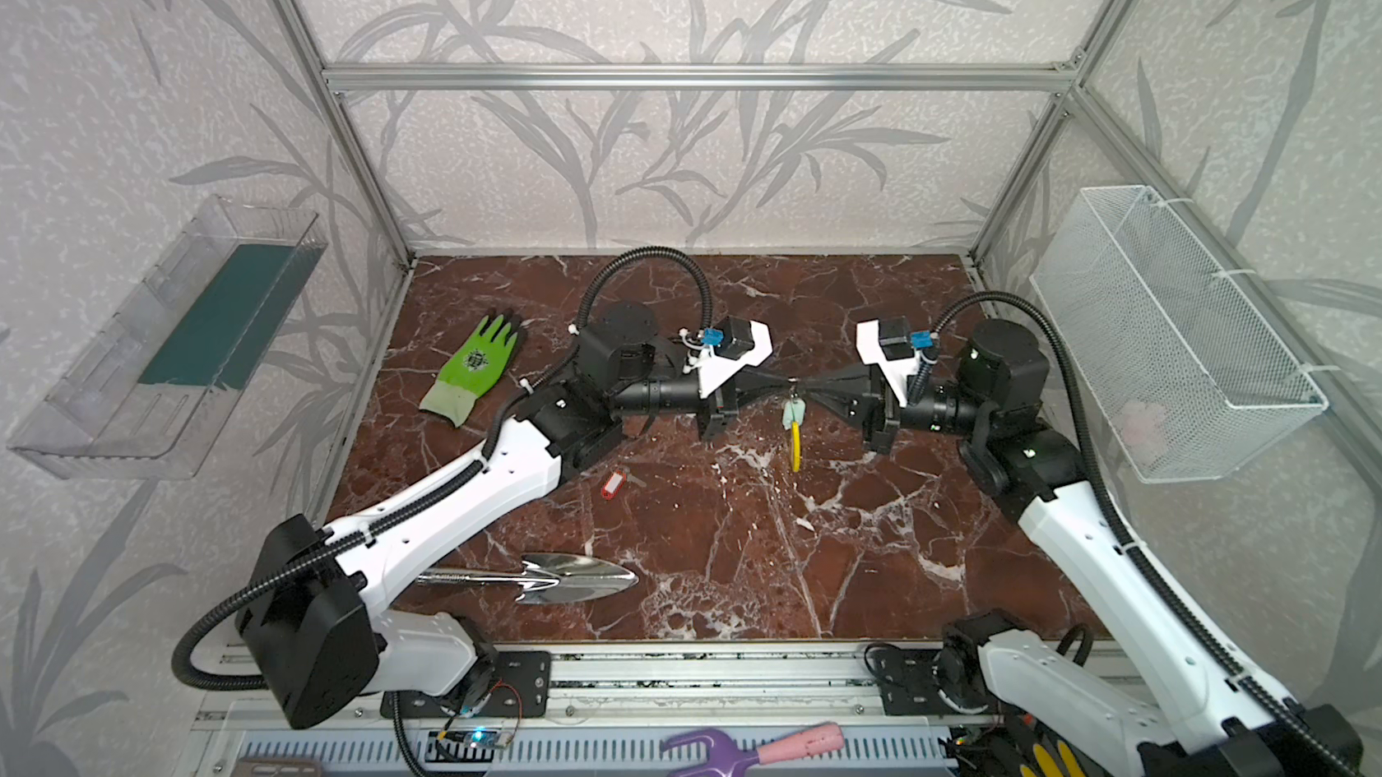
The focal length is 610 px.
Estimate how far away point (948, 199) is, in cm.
119.4
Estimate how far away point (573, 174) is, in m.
1.138
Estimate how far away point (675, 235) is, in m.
1.251
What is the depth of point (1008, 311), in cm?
120.2
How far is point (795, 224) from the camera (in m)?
1.236
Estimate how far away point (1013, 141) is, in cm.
109.2
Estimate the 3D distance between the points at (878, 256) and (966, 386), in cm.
69.5
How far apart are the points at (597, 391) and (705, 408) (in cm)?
10.9
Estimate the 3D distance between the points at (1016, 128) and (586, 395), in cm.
93.5
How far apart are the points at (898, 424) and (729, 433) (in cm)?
42.7
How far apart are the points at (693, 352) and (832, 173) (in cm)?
71.1
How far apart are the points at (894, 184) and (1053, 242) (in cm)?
34.4
